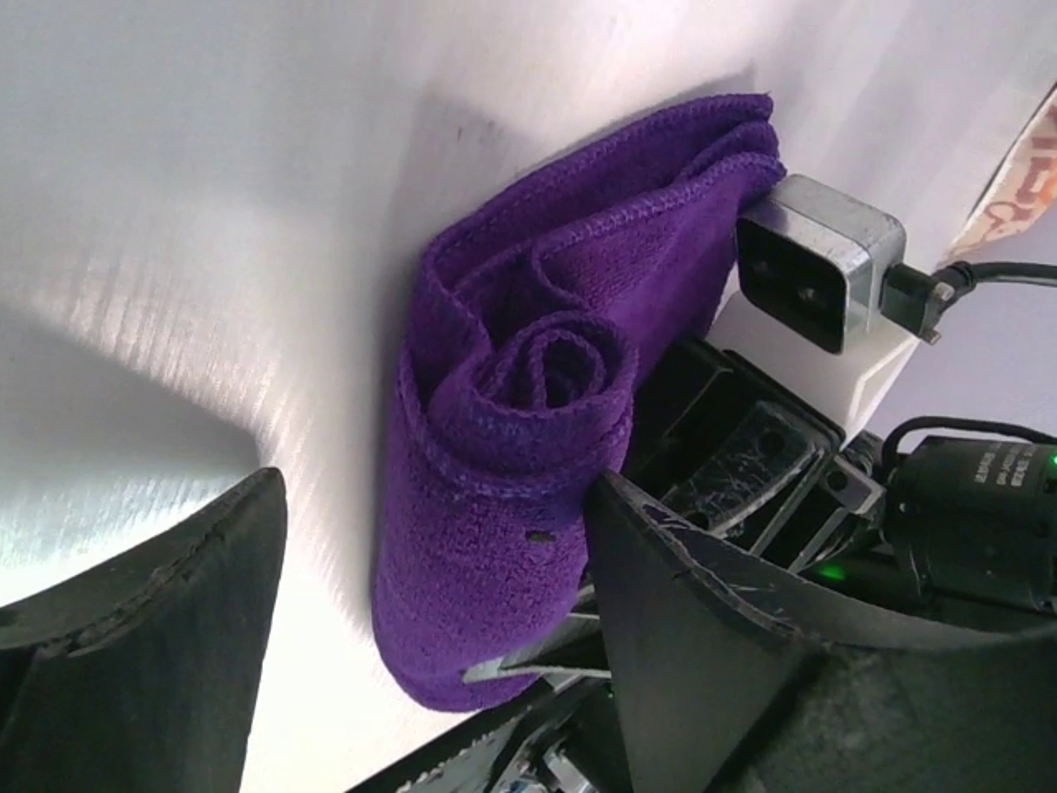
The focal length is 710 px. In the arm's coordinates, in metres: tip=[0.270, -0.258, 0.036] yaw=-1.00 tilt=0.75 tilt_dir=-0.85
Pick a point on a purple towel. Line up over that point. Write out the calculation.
Purple towel: at (575, 273)
Going straight down, the gripper lands at: (438, 469)
Gap right in the image ≈ 0.054 m
Gap up in the image ≈ 0.018 m
Image right, in the arm's axes = (cos(yaw), sin(yaw)) = (cos(-1.00), sin(-1.00)) = (0.540, -0.841)
Image up, in the arm's axes = (-sin(yaw), cos(yaw)) = (0.841, 0.540)
Move = gap right · image right + gap up · image up = 0.054 · (0.540, -0.841) + 0.018 · (0.841, 0.540) = (0.044, -0.036) m
Goal = tip + move = (0.270, -0.258) + (0.044, -0.036) = (0.314, -0.294) m
Length of the move = √(0.044² + (-0.036)²) = 0.057 m
Already lined up (within 0.02 m)? 0.057 ≥ 0.02, so no
